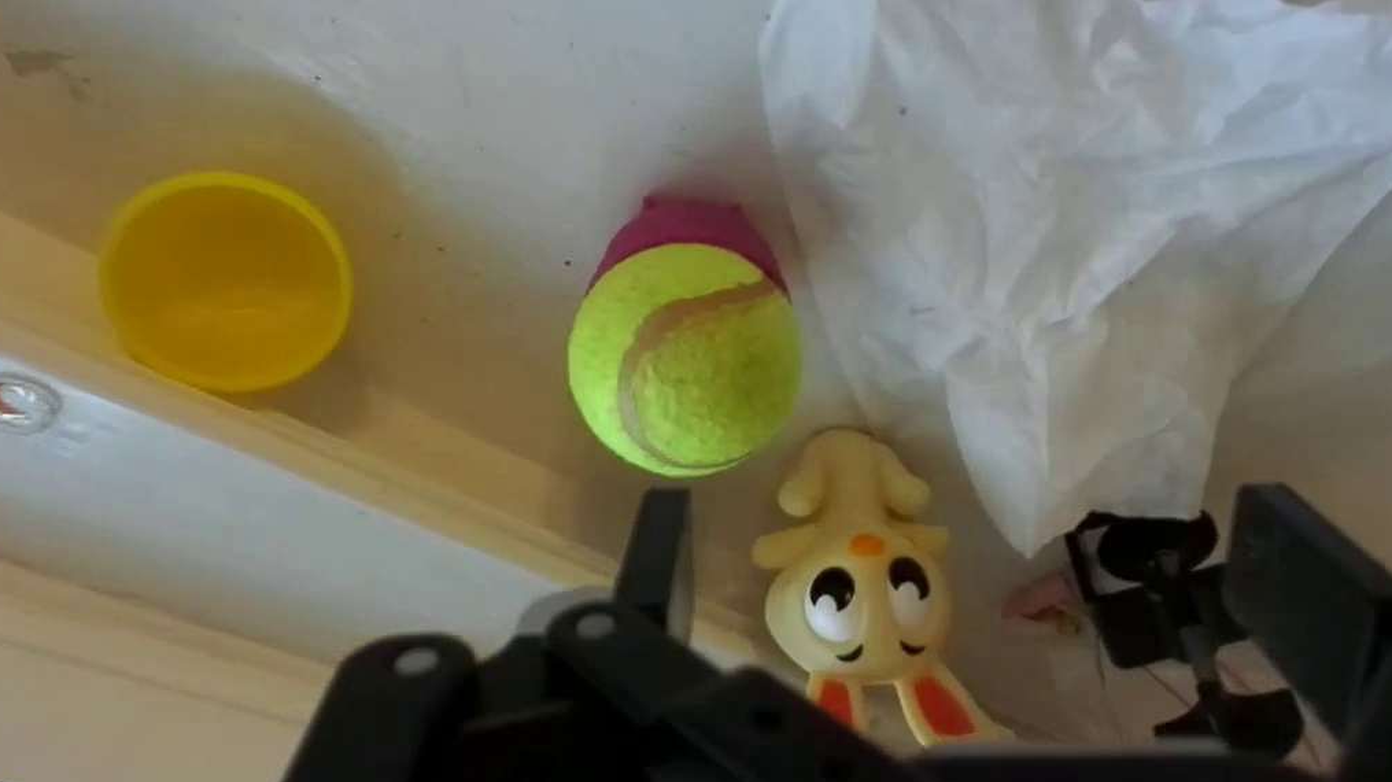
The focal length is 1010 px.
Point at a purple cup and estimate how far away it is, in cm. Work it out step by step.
Pixel: (689, 221)
Endpoints: (610, 243), (766, 240)
Size in the image = sqrt((766 - 610)^2 + (243 - 240)^2) = 156 px
True size: about 4.4 cm
Distance = focal length * true size / size in the image = 1010 * 4.4 / 156 = 28.5 cm
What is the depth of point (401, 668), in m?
0.106
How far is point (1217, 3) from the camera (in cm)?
25.1
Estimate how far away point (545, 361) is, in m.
0.340
